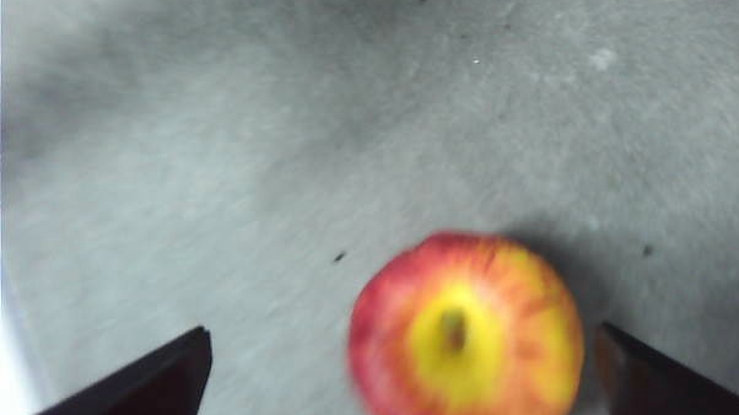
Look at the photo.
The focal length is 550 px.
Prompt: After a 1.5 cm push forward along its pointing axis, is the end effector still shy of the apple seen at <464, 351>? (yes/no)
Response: yes

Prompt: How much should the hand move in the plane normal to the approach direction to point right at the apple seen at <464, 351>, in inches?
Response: right: 0.7 in and down: 0.9 in

